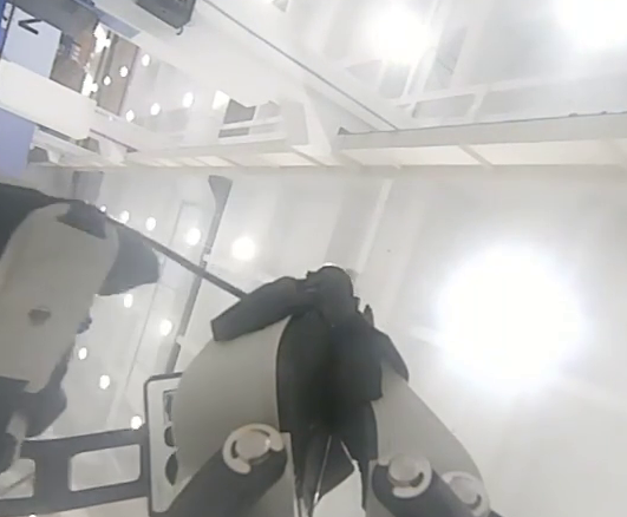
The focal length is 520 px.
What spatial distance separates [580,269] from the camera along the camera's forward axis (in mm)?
2616

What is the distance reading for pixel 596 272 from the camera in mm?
2549

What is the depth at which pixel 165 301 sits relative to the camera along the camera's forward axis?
19.936 ft

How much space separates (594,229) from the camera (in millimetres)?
2643

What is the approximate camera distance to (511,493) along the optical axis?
2555 mm

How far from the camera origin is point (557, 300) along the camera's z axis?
8.416 feet
